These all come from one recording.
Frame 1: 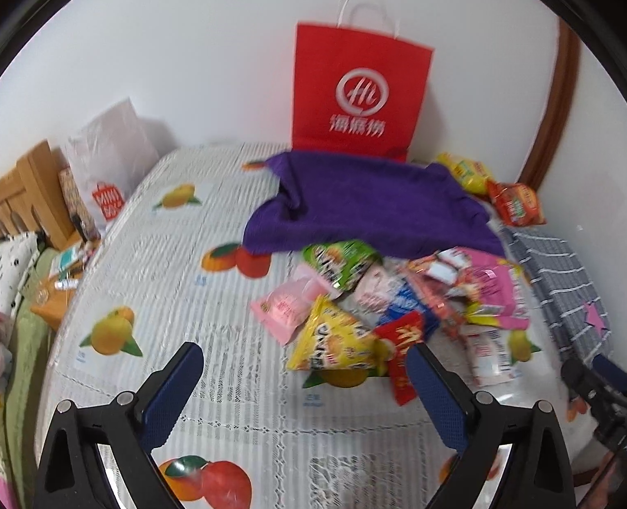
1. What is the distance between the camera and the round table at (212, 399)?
around 17.2 cm
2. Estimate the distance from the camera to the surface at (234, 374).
around 19.1 cm
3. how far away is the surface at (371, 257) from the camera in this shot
around 24.1 cm
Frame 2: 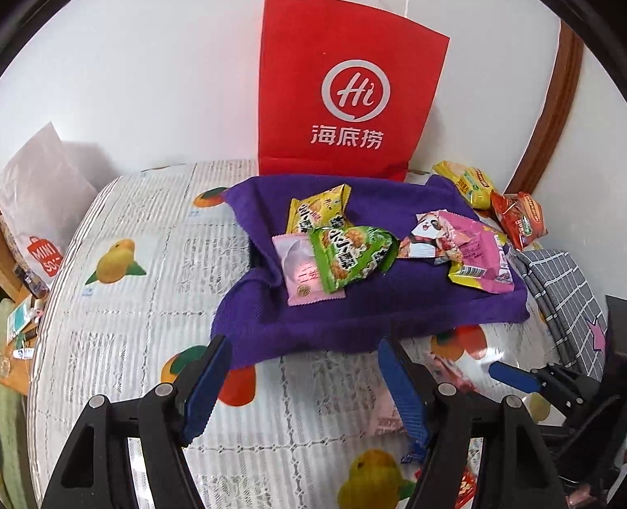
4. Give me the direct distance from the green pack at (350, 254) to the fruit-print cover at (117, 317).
around 23.6 cm
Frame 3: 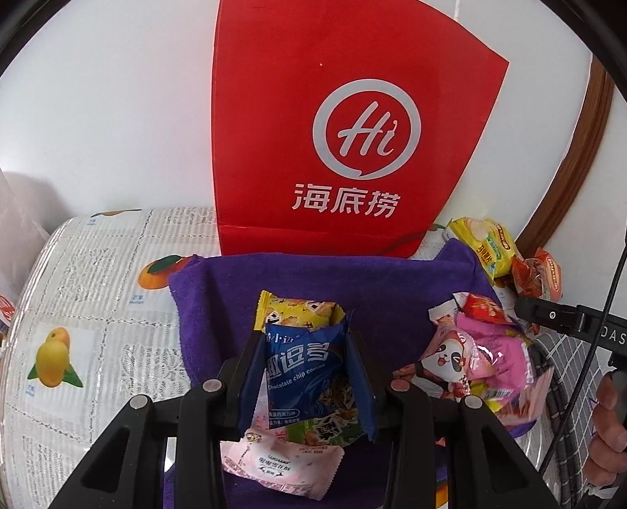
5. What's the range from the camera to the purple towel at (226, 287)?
around 20.4 cm
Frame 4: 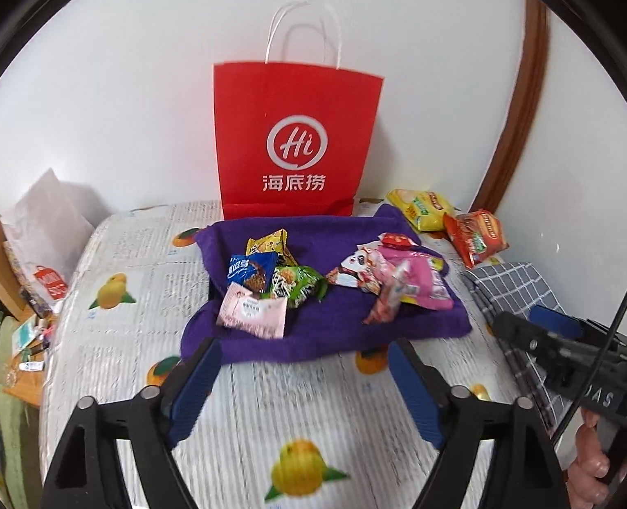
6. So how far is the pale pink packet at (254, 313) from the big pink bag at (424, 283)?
around 21.7 cm
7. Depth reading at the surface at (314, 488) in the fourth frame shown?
around 16.1 cm
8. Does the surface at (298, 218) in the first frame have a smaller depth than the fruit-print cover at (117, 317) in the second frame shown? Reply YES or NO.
NO
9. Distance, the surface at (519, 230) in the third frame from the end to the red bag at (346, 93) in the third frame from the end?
around 37.6 cm
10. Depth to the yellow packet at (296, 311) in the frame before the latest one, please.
around 17.5 cm
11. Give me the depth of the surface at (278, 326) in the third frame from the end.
around 17.4 cm
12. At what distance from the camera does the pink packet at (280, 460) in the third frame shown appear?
around 10.5 cm
